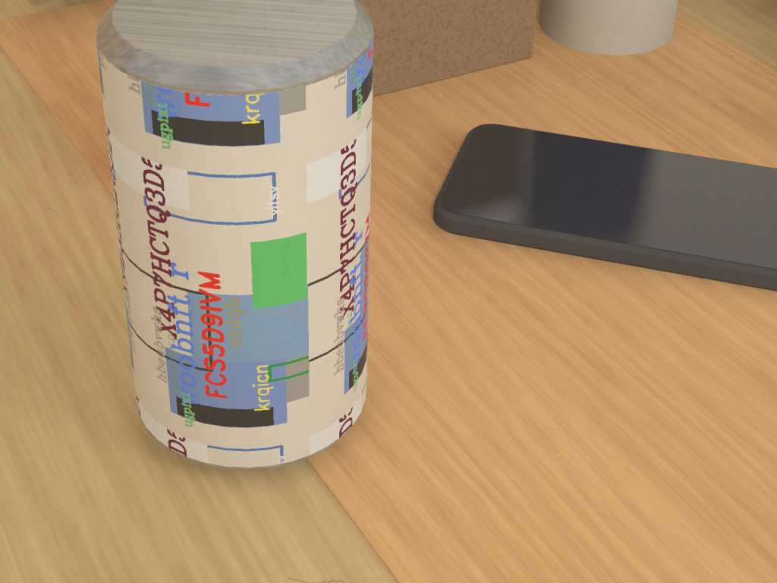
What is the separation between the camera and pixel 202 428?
360mm

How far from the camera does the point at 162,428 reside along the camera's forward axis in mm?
369

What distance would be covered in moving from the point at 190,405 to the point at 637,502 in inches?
4.81

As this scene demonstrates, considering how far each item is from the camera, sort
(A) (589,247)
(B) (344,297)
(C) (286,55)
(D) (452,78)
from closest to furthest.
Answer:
(C) (286,55) < (B) (344,297) < (A) (589,247) < (D) (452,78)

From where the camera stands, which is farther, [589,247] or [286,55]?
[589,247]

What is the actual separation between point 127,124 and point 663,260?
0.672 feet

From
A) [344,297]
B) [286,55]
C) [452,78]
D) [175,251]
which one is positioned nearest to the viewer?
[286,55]

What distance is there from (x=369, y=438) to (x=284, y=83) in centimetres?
12.1

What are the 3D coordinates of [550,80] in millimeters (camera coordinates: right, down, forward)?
(67, -87, 565)

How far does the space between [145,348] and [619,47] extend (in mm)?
304

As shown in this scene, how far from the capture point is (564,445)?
384mm

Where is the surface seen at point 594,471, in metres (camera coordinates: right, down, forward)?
(0.057, 0.050, 0.376)

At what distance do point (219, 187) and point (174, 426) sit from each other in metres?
0.08

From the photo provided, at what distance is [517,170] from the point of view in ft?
1.60

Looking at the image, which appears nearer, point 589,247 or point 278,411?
point 278,411

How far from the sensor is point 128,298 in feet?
1.17

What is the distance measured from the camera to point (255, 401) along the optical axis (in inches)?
13.89

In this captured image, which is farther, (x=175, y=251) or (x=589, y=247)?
(x=589, y=247)

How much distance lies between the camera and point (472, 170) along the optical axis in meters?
0.49

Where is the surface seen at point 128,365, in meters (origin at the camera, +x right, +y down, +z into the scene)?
(-0.078, 0.022, 0.409)

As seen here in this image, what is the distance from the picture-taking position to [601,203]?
0.47m

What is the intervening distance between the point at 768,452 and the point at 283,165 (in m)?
0.17

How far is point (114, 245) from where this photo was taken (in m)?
0.46
